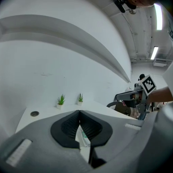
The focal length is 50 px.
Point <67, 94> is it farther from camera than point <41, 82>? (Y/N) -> Y.
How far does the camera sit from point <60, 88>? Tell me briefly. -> The camera is 427 mm from point <60, 88>.
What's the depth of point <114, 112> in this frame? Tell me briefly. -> 480 mm or so.
